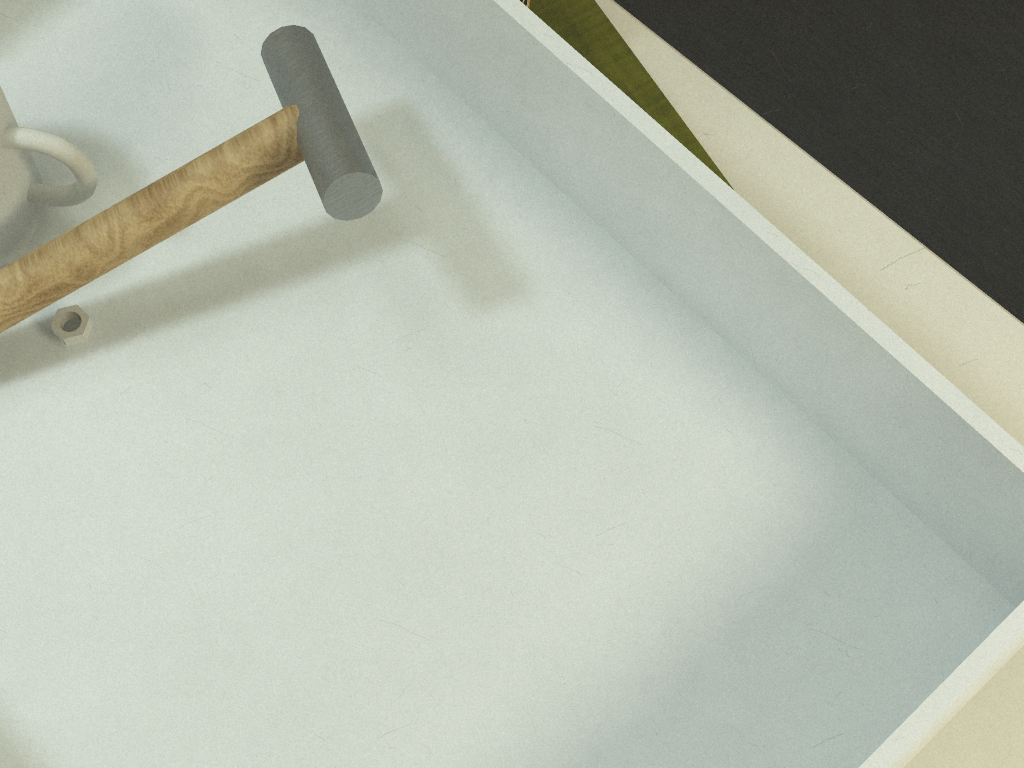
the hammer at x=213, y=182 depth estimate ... 93.2cm
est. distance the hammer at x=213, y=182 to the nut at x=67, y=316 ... 10.9cm
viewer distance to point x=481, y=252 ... 100.1cm
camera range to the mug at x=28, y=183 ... 98.3cm
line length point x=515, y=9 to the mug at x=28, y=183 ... 24.8cm
